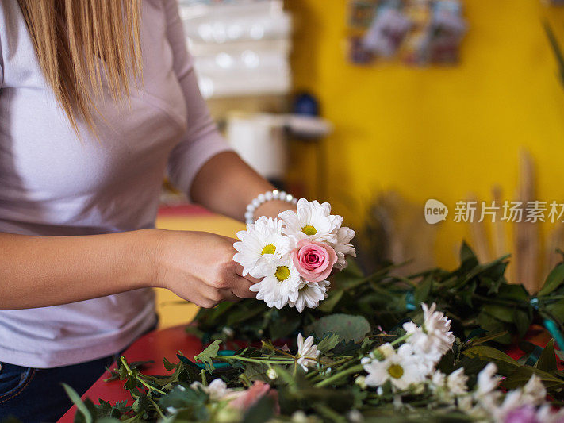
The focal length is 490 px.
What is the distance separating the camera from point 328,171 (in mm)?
2734

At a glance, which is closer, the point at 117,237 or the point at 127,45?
the point at 117,237

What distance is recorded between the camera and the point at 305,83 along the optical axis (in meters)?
2.67

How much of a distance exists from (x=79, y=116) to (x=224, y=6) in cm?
194

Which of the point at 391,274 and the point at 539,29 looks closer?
the point at 391,274

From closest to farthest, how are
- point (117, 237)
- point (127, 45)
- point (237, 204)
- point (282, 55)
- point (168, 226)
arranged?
1. point (117, 237)
2. point (127, 45)
3. point (237, 204)
4. point (168, 226)
5. point (282, 55)

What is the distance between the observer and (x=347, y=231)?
1.97 feet

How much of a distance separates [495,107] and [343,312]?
205 cm

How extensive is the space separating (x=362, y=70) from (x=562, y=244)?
1294 mm

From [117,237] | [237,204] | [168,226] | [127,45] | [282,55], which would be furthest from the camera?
[282,55]

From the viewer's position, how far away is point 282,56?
2475 mm

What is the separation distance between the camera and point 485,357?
22.4 inches

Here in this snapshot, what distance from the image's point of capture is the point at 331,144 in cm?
271

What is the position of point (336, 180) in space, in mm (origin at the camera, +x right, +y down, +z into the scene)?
(307, -174, 2747)

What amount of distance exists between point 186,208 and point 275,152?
51 cm

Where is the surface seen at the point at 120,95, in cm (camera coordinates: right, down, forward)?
(-24, -18, 74)

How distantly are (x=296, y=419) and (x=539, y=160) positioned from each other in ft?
7.92

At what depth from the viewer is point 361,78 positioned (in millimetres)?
2606

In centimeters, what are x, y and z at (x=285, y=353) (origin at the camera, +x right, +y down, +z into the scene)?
(0, 16, 57)

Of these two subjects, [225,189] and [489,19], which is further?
[489,19]

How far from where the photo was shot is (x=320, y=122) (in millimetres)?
2546

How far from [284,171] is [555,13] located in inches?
58.2

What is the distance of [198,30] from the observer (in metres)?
2.51
